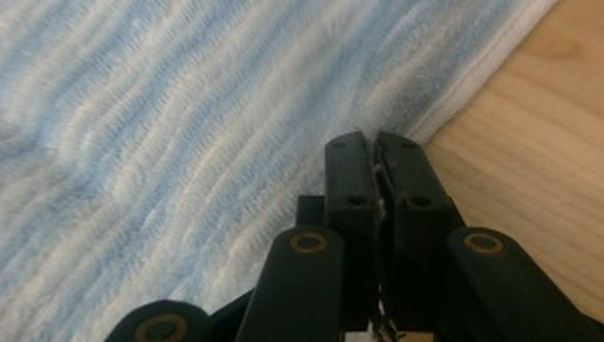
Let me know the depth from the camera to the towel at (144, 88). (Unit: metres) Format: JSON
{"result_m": 0.124}

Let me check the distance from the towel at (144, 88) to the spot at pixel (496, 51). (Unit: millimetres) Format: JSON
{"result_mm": 96}

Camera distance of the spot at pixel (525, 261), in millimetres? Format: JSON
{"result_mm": 66}

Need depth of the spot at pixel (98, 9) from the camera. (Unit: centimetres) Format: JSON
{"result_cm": 12.9}

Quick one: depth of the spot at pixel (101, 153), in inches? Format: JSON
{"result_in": 4.6}

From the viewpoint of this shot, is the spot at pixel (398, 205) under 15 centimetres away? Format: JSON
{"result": true}

